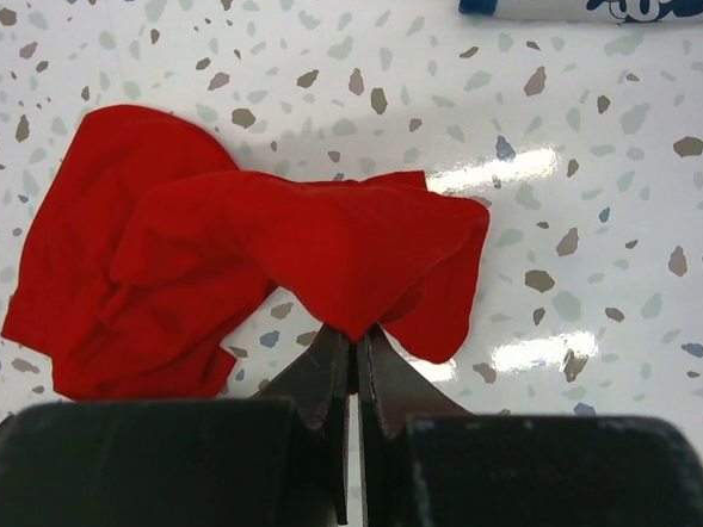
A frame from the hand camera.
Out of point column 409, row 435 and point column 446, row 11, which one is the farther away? Point column 446, row 11.
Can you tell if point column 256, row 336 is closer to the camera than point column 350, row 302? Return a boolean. False
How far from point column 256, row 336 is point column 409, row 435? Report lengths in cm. 37.0 cm.
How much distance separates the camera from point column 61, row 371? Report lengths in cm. 36.7 cm.
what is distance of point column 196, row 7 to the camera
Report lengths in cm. 39.0 cm.
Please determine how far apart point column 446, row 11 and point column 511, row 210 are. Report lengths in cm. 15.7 cm.
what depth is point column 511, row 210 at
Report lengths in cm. 34.6 cm.
